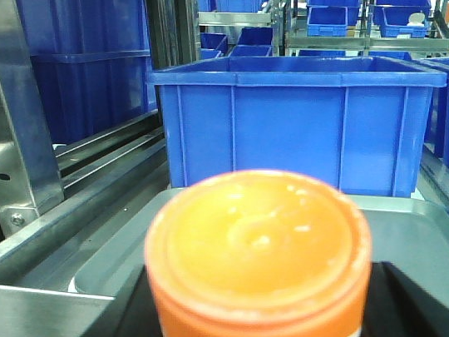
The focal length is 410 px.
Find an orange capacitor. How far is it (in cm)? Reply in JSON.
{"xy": [258, 242], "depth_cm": 8.3}
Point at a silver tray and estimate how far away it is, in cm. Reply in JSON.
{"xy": [441, 251], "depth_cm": 42.6}
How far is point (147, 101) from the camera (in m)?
1.10
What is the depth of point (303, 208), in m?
0.09
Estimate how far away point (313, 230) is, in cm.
8.5
